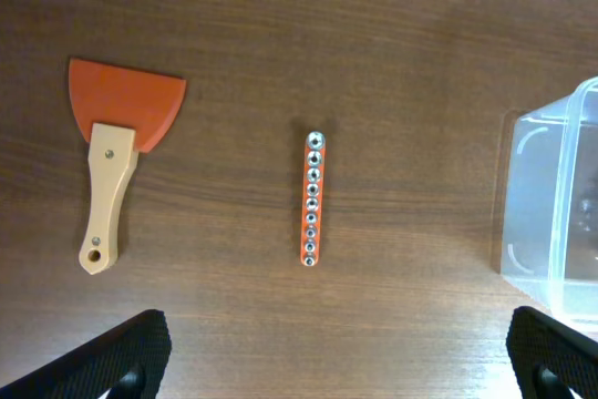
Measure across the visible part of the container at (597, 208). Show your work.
True span ≈ 19.0 cm
Edge pixels: (597, 78), (597, 330)
Apparent span = 330 - 78 = 252 px
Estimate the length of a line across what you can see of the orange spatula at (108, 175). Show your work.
True span ≈ 17.9 cm
Edge pixels: (90, 273), (128, 70)
Apparent span = √((128 - 90)² + (273 - 70)²) = 207 px
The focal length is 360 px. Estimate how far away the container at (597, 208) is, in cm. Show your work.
Distance from the camera = focal length × true span / apparent span = 360 × 19.0 / 252 = 27.1 cm
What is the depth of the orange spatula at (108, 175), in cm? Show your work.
Distance from the camera = focal length × true span / apparent span = 360 × 17.9 / 207 = 31.1 cm
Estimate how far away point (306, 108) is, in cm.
33.5
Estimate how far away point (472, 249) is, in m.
0.35
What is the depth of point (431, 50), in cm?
34.3
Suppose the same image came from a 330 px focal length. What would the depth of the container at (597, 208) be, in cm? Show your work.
Distance from the camera = focal length × true span / apparent span = 330 × 19.0 / 252 = 24.9 cm
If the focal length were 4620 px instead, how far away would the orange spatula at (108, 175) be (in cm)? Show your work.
Distance from the camera = focal length × true span / apparent span = 4620 × 17.9 / 207 = 399.5 cm
